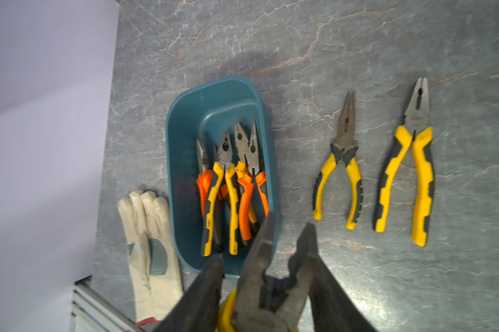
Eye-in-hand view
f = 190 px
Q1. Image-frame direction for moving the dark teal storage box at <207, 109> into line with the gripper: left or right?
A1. right

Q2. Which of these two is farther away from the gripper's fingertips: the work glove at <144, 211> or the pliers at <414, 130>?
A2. work glove

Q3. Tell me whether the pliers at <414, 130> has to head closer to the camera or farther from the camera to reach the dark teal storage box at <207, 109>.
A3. farther

